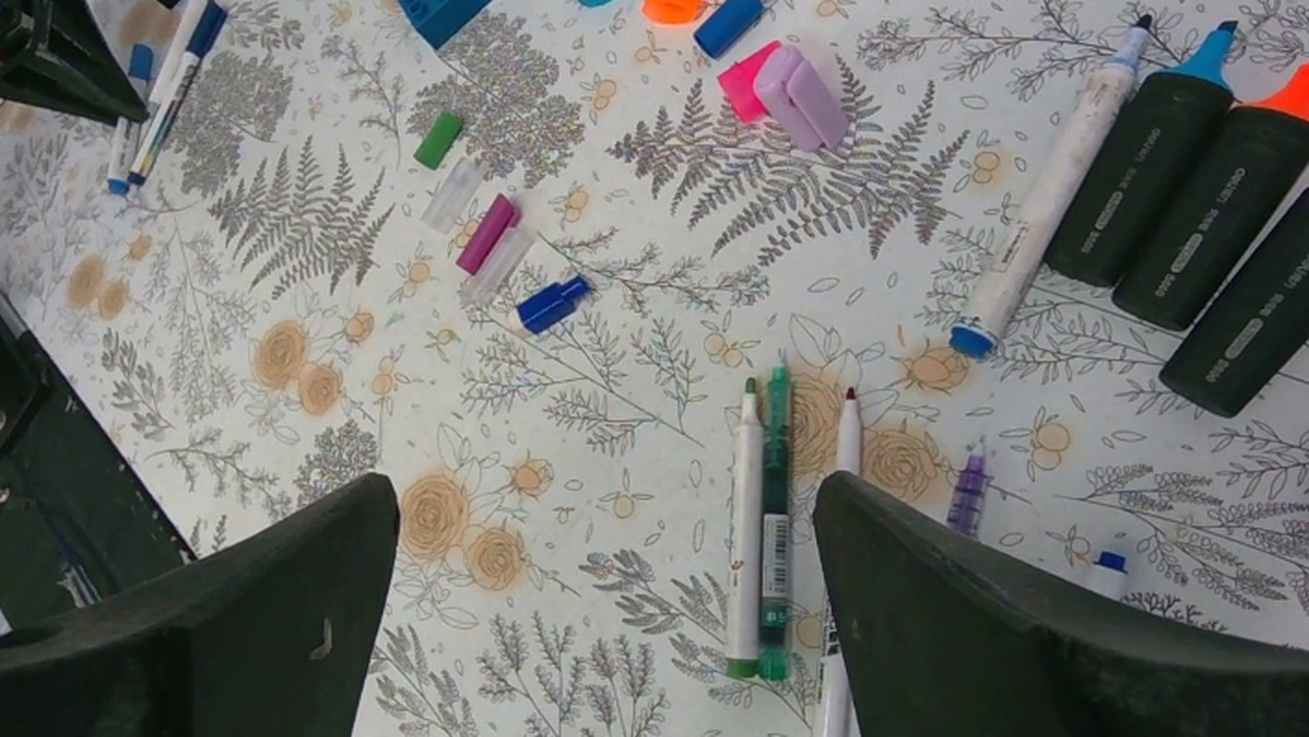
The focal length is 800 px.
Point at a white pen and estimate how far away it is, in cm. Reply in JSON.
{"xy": [1002, 286], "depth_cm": 27.7}
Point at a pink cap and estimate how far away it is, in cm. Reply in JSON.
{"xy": [500, 217], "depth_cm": 39.0}
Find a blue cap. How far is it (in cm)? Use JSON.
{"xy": [741, 8], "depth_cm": 35.8}
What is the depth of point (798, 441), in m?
0.31
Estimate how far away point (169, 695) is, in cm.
7.4
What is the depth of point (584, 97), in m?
0.40
